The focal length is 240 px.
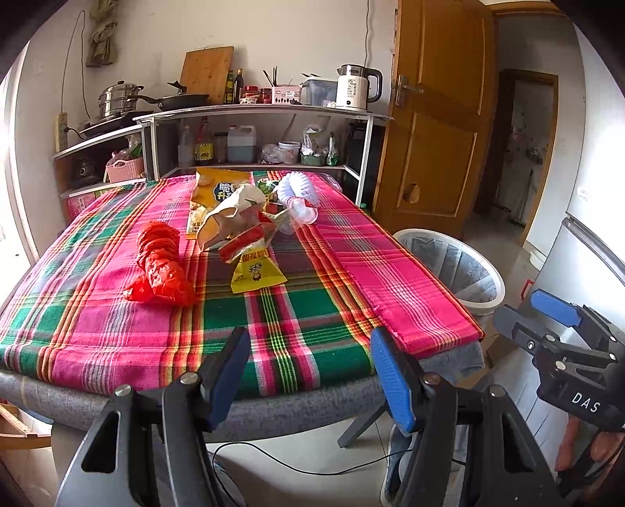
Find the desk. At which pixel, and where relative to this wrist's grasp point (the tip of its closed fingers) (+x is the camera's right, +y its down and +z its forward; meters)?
(273,405), offset (-0.022, 0.052, 0.004)

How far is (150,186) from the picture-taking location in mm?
470

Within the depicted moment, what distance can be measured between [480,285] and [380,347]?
0.43 m

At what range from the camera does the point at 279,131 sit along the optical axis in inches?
50.22

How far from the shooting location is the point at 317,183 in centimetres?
53.4

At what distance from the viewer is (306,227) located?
1.087ft

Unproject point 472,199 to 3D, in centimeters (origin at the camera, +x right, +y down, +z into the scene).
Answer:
(112.7, -47.4, 133.5)

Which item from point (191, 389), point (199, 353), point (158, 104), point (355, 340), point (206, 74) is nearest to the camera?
point (191, 389)

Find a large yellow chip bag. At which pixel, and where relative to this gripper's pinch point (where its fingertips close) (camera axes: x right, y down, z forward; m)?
(213,194), offset (-0.135, -0.139, 0.180)

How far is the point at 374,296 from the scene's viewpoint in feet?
0.72

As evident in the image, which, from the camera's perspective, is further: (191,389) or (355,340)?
(355,340)

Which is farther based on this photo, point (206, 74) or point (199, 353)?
point (206, 74)

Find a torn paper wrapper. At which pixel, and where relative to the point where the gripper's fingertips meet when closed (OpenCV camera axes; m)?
(234,214), offset (-0.071, -0.086, 0.088)

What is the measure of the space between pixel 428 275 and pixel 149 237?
30.6 centimetres

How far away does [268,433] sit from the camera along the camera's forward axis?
12.8 centimetres

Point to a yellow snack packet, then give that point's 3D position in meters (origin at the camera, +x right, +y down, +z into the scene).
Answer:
(255, 273), at (-0.051, 0.005, 0.224)

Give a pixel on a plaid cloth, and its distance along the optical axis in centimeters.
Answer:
[312, 280], 23.6 centimeters

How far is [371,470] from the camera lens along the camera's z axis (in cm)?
43.1

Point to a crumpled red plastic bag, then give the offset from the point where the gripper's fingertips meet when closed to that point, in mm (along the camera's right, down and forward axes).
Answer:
(160, 265), offset (-123, -38, 43)

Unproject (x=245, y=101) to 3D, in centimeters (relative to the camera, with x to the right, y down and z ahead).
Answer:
(-33.2, -87.4, 100.6)

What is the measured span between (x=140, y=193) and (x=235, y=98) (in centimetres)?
101.8

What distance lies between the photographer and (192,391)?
6.5cm

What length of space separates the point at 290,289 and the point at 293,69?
1.27 metres
